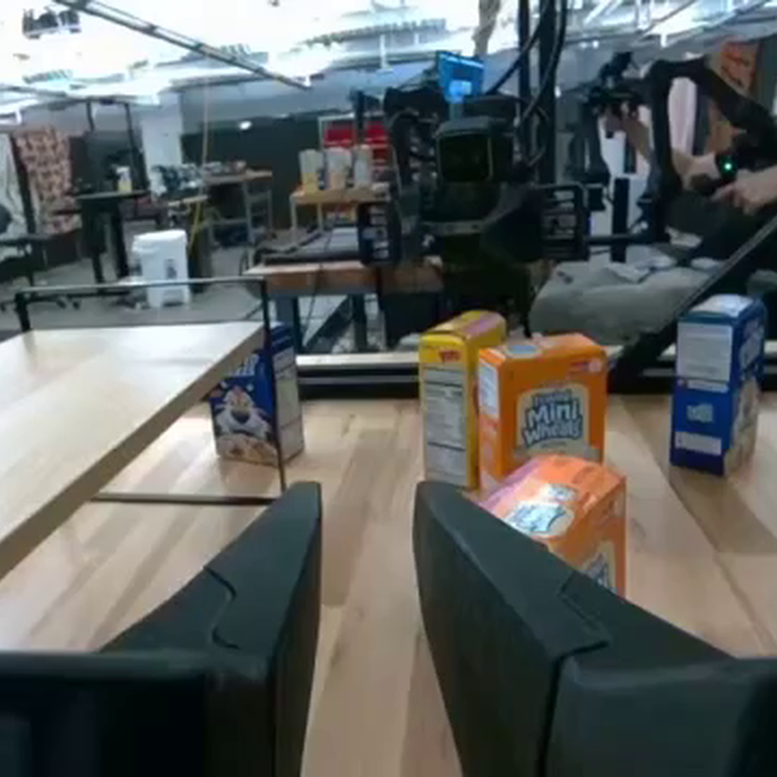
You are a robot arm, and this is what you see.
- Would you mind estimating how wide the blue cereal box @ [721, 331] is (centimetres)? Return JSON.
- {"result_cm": 6.2}
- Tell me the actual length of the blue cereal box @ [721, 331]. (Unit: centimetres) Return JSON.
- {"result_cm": 13.2}
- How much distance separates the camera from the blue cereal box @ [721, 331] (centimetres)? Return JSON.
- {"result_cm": 50.1}
